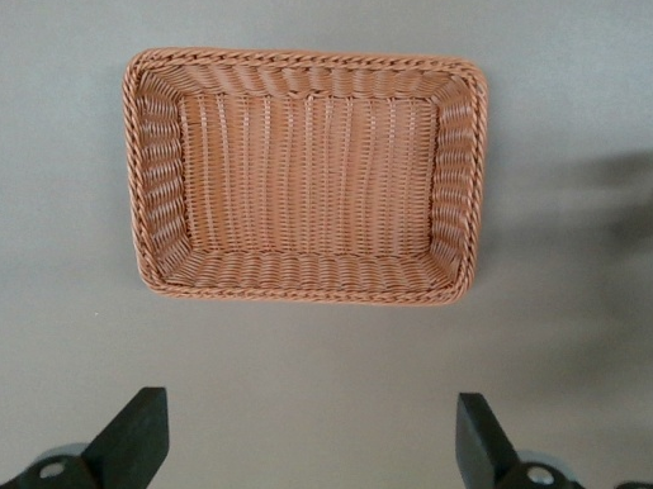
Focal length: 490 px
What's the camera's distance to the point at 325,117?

It's roughly 51.7 cm from the lens.

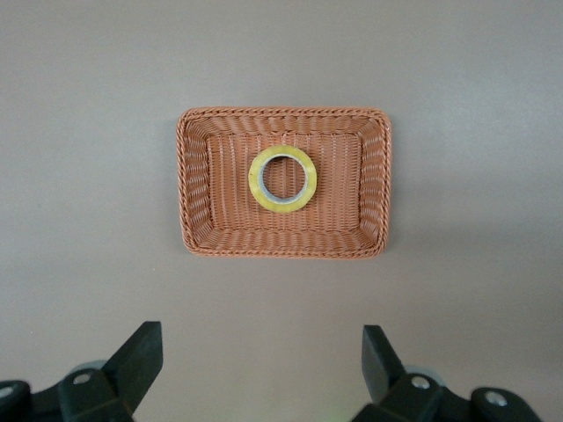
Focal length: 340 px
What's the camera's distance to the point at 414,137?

It's roughly 59.4 cm from the lens.

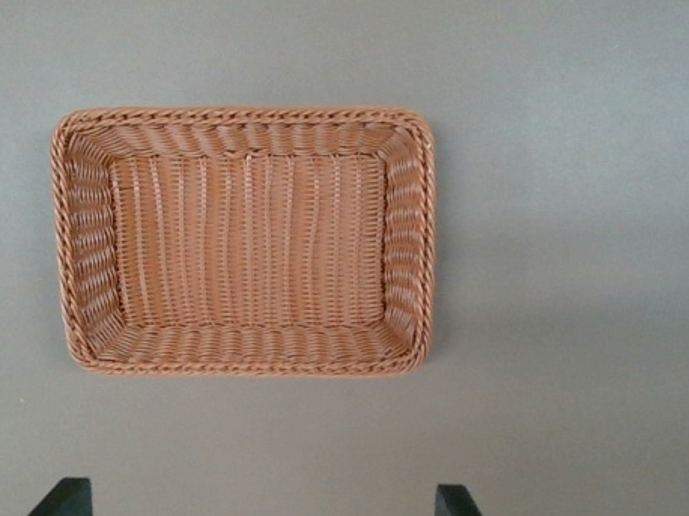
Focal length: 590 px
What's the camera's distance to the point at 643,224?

It's roughly 61.5 cm from the lens.

